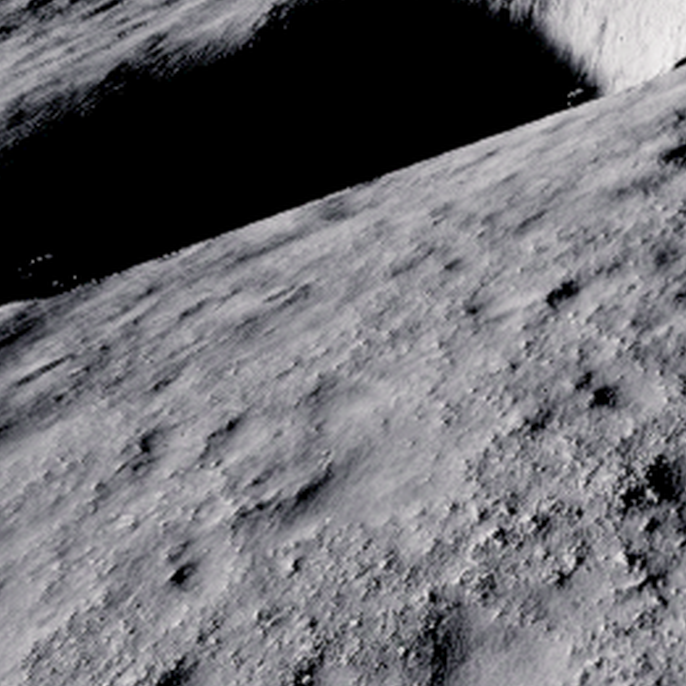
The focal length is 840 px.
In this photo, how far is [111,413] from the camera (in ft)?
35.1

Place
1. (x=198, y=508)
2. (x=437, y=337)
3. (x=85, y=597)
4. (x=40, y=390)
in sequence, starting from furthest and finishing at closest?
(x=40, y=390) → (x=437, y=337) → (x=198, y=508) → (x=85, y=597)

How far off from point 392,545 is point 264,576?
44.6 inches

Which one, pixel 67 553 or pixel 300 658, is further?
pixel 67 553

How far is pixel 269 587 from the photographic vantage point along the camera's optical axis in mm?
6746

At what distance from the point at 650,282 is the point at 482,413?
2.66 meters

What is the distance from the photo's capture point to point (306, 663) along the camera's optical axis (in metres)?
5.86

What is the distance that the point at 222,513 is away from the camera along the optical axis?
7.92 meters

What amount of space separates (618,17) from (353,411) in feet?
261

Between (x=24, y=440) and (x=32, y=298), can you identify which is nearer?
(x=24, y=440)

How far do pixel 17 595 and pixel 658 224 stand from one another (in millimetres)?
8312

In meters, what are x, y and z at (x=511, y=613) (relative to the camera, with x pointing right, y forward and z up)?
(1.18, 5.68, -1.92)

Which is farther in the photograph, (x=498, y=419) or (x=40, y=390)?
(x=40, y=390)

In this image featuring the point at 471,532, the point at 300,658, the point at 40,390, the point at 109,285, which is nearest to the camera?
the point at 300,658

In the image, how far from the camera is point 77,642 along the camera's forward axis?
6.89 m

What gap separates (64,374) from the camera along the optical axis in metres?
12.4

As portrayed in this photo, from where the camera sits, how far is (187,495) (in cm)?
841

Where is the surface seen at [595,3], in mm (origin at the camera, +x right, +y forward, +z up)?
(22749, 81334, 29767)

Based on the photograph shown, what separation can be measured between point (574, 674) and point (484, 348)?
4511 millimetres

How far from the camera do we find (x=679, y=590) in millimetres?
5416

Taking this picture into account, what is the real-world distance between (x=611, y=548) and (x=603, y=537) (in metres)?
0.13

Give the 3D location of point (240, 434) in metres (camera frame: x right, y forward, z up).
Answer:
(-1.13, 9.17, -1.06)

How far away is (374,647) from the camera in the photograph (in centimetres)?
579
